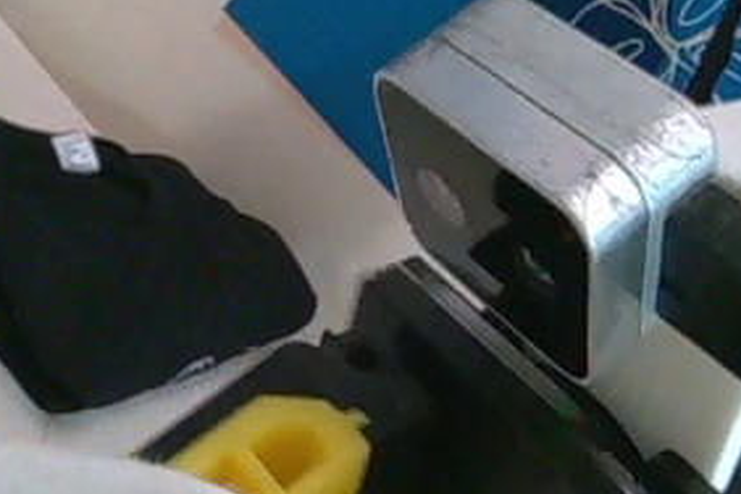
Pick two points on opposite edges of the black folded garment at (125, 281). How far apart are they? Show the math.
Real size ≈ 18.8 cm
Edge pixels: (9, 121), (191, 372)
Size in pixels = √((191 - 9)² + (372 - 121)²) = 310 px
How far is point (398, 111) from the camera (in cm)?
14.3
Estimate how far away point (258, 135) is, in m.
0.798
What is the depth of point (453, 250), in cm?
16.4
